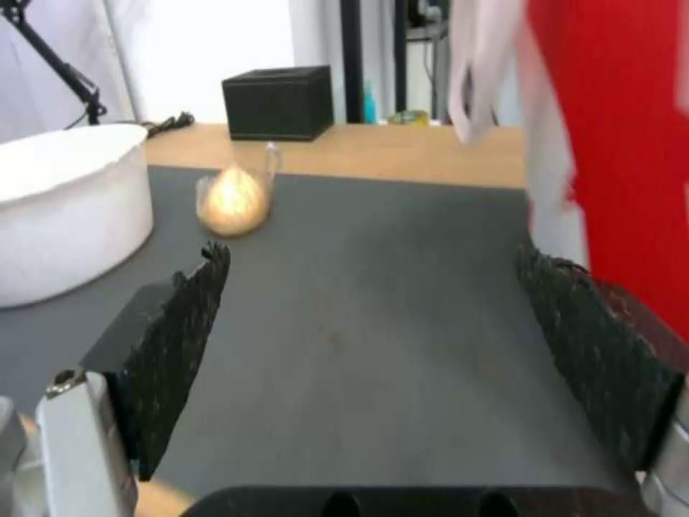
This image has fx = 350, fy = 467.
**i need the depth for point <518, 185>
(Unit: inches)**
About 18.6 inches.

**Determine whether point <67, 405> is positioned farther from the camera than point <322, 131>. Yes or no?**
No.

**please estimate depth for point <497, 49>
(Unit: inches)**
About 7.0 inches.

